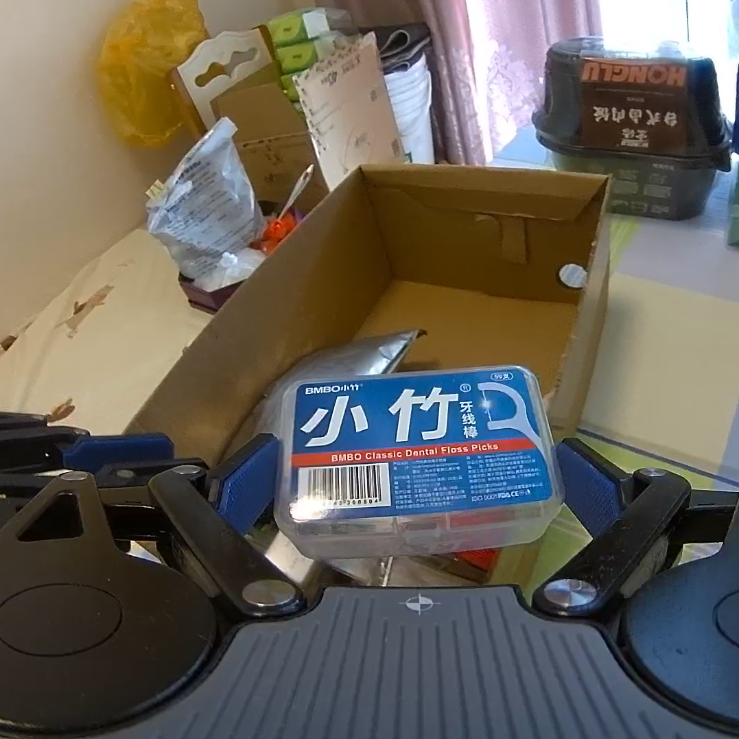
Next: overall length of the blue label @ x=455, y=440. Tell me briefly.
Taking its longest dimension, the blue label @ x=455, y=440 measures about 6.3 cm.

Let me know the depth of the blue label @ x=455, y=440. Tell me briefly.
Looking through the camera, the blue label @ x=455, y=440 is about 12.6 cm away.

